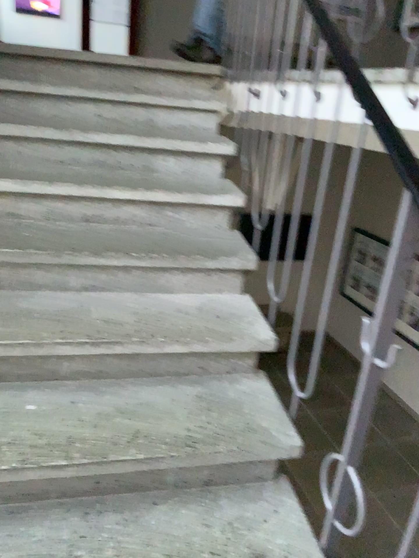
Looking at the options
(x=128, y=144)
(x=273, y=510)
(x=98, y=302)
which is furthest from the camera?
(x=128, y=144)

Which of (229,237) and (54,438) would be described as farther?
(229,237)

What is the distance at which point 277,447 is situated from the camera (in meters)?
1.26

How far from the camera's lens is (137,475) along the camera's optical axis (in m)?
1.25

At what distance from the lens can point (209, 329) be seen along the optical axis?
1484 mm

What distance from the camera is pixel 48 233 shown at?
65.8 inches

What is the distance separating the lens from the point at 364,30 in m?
1.88

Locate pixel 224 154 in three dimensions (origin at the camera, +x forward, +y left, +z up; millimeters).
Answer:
(2195, -76, 558)

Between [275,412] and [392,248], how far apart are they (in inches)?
27.9

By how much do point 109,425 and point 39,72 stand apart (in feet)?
6.44

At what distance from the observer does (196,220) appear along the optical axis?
191 cm

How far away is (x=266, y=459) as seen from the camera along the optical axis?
1.27 m

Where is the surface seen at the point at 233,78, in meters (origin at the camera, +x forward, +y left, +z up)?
(2.25, -0.12, 0.94)

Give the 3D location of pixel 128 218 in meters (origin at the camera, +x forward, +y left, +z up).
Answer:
(1.84, 0.32, 0.22)

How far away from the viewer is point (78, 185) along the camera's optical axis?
6.19ft

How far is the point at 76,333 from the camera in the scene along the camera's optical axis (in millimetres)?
1367

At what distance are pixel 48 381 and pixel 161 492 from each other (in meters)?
0.47

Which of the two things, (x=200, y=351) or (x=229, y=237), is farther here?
(x=229, y=237)

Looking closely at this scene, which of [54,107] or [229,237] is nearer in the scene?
[229,237]

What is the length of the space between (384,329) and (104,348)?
30.8 inches

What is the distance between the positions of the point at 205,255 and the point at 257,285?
0.73 feet

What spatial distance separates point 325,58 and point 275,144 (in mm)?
1969

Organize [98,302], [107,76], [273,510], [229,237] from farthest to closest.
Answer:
[107,76] > [229,237] > [98,302] > [273,510]
